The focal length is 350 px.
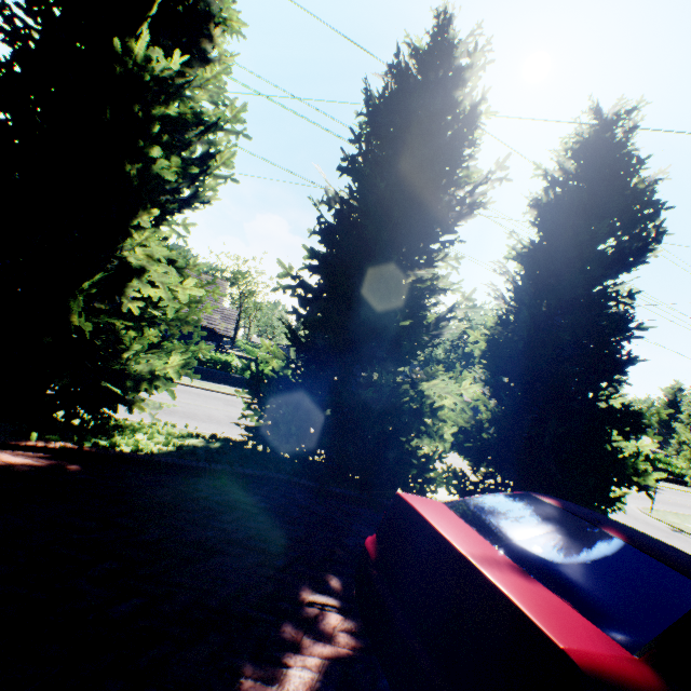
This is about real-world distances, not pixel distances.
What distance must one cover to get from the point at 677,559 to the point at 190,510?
402cm

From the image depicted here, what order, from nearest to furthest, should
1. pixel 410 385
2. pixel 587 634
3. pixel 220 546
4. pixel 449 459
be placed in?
1. pixel 587 634
2. pixel 220 546
3. pixel 410 385
4. pixel 449 459

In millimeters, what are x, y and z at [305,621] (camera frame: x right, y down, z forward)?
(-311, 2116, 2650)

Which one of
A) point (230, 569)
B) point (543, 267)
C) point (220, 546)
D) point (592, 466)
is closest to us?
point (230, 569)

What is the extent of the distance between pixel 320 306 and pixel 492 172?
15.0 ft

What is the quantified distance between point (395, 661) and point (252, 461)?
4.33m

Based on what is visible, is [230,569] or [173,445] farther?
[173,445]

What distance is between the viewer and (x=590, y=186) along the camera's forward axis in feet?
31.4

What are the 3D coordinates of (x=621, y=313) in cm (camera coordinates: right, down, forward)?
(729, -84, 913)

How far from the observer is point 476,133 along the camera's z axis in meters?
7.73

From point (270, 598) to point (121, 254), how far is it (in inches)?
212

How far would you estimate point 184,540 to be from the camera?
3117 millimetres

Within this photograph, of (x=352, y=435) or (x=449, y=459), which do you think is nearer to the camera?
(x=352, y=435)

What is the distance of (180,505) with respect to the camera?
369 centimetres

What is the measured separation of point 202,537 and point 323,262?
5119mm

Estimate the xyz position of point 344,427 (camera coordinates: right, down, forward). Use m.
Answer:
(-0.01, 1.46, 6.17)

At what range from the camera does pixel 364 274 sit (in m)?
6.74

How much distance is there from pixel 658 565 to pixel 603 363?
7769mm

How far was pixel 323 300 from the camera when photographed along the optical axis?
678 cm

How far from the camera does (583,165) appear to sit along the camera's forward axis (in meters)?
9.00

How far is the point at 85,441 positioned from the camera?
407 cm

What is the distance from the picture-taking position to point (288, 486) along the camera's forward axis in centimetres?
543
